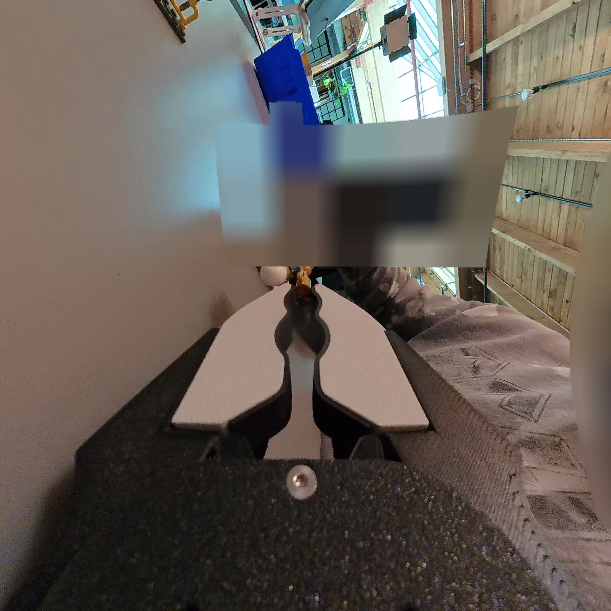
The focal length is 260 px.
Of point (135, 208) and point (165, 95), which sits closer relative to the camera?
point (135, 208)

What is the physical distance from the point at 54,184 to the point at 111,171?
0.029 meters

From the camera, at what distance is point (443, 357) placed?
1.135 ft

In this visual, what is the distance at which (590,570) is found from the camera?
0.158 m

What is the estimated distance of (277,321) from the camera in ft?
0.320

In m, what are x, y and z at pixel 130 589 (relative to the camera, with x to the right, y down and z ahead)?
(-0.025, 0.041, 0.037)

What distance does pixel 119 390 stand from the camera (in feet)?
0.286

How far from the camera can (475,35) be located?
147.80 inches

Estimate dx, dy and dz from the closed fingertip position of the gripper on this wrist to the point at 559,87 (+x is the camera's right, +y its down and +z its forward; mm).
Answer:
(2850, -2433, 2730)

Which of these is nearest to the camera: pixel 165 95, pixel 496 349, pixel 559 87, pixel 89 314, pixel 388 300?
pixel 89 314

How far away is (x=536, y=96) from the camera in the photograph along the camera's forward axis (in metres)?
3.205

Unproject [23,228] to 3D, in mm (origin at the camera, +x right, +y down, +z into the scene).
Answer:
(-81, -22, 74)

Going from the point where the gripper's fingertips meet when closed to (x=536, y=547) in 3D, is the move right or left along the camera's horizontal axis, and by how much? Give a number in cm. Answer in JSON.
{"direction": "right", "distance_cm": 4.2}

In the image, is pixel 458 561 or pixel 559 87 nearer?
pixel 458 561

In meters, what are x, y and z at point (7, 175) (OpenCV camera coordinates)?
(-0.085, -0.037, 0.073)

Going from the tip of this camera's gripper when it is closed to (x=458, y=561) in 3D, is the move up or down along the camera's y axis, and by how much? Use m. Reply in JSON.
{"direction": "down", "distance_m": 0.050}

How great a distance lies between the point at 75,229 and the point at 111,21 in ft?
0.447

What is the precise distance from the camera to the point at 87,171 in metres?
0.098

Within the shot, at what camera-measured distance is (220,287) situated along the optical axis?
0.547 ft

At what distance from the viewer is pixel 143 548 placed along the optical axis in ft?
0.134

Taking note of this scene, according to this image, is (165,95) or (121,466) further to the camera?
(165,95)

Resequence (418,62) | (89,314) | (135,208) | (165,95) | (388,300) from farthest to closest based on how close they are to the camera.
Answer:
(418,62)
(388,300)
(165,95)
(135,208)
(89,314)

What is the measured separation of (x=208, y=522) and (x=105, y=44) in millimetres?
203

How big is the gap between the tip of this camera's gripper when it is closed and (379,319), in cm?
35.7

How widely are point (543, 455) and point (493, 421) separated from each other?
0.133 feet

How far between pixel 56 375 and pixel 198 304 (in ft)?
0.238

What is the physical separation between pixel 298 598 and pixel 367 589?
0.033 feet
